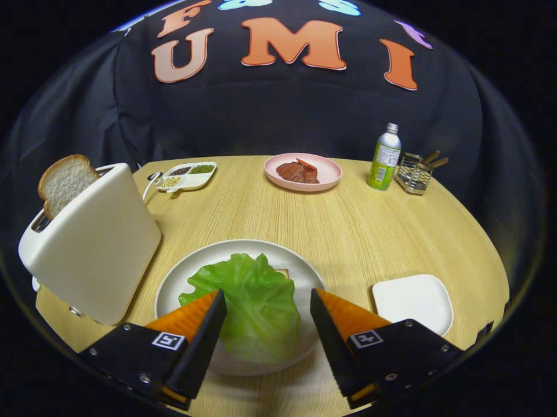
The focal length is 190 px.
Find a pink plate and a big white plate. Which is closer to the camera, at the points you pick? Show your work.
Pink plate: at (325, 176), depth ≈ 48.7 cm
Big white plate: at (170, 290), depth ≈ 19.9 cm
Depths: 19.9 < 48.7
Closer to the camera: big white plate
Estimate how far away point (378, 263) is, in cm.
25.4
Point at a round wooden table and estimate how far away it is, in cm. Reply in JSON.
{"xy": [356, 232], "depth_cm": 31.9}
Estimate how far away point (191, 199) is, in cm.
41.9
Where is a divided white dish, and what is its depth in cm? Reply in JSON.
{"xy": [188, 176], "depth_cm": 47.4}
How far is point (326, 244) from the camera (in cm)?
29.7
